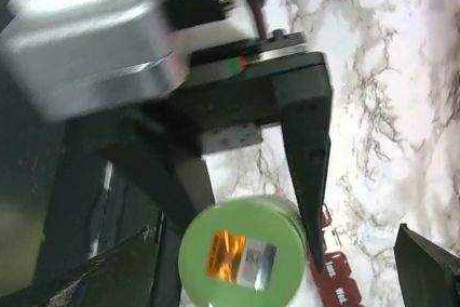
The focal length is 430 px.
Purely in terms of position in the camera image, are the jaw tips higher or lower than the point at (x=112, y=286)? higher
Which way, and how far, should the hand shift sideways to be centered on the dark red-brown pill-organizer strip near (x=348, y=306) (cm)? 6.5 cm right
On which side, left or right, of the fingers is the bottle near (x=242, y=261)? left
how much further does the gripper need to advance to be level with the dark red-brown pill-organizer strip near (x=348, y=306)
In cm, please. 10.3 cm
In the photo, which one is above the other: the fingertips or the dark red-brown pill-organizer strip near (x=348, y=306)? the fingertips
